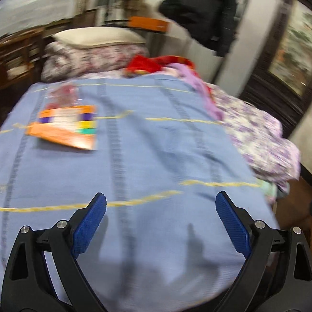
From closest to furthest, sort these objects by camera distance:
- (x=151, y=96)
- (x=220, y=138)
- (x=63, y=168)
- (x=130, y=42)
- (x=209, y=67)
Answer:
(x=63, y=168), (x=220, y=138), (x=151, y=96), (x=130, y=42), (x=209, y=67)

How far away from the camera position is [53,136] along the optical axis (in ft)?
0.543

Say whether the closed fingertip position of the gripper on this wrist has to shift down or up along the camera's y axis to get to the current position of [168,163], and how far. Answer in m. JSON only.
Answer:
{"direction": "up", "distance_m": 0.022}

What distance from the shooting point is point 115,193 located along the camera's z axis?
0.527 feet

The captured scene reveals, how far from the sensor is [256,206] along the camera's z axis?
0.604 ft

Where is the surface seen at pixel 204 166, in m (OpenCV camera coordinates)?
(0.073, 0.015, 0.211)

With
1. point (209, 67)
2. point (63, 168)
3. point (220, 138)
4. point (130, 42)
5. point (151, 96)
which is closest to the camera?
point (63, 168)

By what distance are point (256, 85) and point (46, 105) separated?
126.2 centimetres

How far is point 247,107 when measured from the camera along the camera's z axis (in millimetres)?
806

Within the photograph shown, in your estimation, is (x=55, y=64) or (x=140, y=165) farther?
(x=55, y=64)

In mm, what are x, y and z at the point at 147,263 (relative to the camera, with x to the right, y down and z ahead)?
(-9, 106, 117)

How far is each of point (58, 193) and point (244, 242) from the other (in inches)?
7.21

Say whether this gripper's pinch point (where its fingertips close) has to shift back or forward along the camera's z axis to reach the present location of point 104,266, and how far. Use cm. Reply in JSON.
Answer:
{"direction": "back", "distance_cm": 2.4}

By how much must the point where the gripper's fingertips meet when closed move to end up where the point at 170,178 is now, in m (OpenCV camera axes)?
(0.014, -0.004, 0.055)

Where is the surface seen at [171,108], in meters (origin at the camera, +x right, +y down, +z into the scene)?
(0.034, -0.103, 0.303)

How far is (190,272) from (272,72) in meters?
1.283

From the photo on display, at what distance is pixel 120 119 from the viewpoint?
24.5 cm

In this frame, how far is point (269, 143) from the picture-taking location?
48.9 centimetres

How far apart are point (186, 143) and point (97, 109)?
17.4cm

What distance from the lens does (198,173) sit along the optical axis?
0.201 meters

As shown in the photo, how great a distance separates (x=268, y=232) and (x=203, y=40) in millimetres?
1059

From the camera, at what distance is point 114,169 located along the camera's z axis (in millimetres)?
181

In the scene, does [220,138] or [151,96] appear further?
[151,96]

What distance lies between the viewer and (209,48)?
767mm

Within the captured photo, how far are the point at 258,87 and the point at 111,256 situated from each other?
128.3 cm

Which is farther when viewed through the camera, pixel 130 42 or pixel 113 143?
pixel 130 42

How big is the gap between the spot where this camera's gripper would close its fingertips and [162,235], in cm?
5.2
